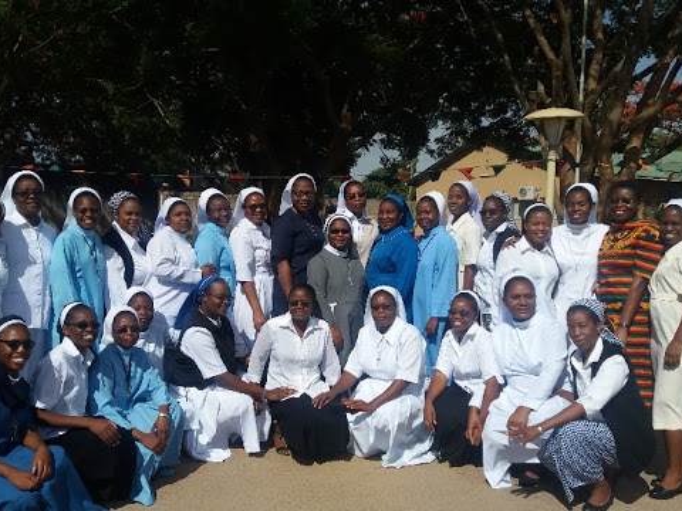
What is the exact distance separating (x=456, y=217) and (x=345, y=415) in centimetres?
208

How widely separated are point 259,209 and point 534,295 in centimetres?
213

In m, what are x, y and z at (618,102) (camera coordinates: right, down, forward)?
(4.26, -2.35, 11.24)

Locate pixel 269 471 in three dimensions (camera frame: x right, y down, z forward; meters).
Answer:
(-0.45, 1.37, 4.53)

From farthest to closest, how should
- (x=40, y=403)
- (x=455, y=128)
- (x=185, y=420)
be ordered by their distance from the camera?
(x=455, y=128) → (x=185, y=420) → (x=40, y=403)

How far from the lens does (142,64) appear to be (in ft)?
39.8

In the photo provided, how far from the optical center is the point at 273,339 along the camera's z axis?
4.90 meters

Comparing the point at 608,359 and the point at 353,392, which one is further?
the point at 353,392

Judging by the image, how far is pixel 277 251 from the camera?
531cm

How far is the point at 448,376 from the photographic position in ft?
16.0

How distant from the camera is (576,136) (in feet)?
39.6

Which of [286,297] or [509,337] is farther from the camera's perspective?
[286,297]

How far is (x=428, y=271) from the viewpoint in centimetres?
537

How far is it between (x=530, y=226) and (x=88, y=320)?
9.59 feet

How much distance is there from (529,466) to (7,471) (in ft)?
9.61

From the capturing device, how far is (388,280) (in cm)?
543

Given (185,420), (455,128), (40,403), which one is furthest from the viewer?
(455,128)

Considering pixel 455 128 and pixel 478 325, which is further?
pixel 455 128

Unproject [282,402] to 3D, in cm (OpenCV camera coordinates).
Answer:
(-39, 98, 479)

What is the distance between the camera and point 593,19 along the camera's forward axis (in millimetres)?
11859

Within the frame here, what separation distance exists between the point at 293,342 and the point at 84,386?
4.59 feet

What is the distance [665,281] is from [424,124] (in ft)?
41.4

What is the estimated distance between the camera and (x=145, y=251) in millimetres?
5631
